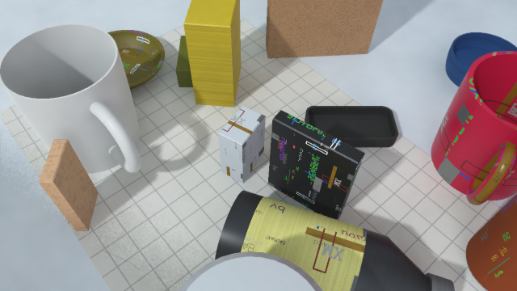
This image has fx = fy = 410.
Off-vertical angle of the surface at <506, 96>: 3°
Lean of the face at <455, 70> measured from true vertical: 7°
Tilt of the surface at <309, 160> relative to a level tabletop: 90°
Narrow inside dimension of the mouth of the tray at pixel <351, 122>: 1.4 inches
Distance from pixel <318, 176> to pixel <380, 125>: 4.8 inches
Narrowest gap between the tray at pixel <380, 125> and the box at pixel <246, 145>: 1.7 inches
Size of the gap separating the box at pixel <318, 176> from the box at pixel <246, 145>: 0.7 inches
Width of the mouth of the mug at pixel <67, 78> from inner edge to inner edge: 3.1 inches
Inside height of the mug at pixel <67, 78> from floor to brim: 3.3 inches
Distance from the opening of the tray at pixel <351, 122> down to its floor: 0.4 inches
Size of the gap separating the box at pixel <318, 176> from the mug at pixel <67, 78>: 3.7 inches
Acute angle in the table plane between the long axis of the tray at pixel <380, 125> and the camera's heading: 88°
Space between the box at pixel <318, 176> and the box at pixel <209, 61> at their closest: 3.3 inches
